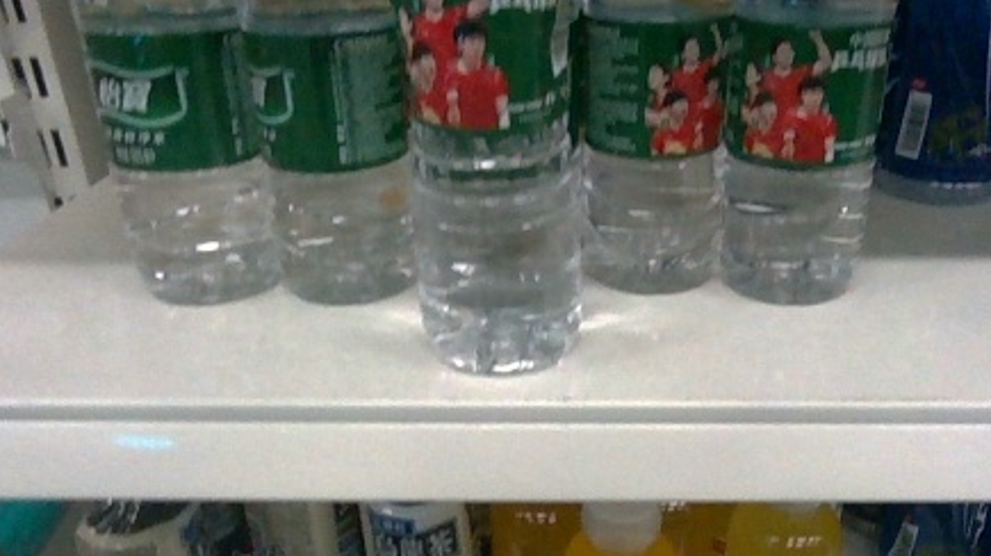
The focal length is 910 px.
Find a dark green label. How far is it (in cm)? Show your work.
Pixel: (805, 90)
Opposite edges: (730, 92), (882, 95)
Apparent span = sqrt((882 - 730)**2 + (95 - 92)**2) = 152 px
Physical span ~ 5.9 cm
Distance = focal length * physical span / apparent span = 910 * 5.9 / 152 = 35.3 cm
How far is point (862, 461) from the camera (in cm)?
32.5
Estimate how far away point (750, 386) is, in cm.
33.9
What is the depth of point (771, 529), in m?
0.495
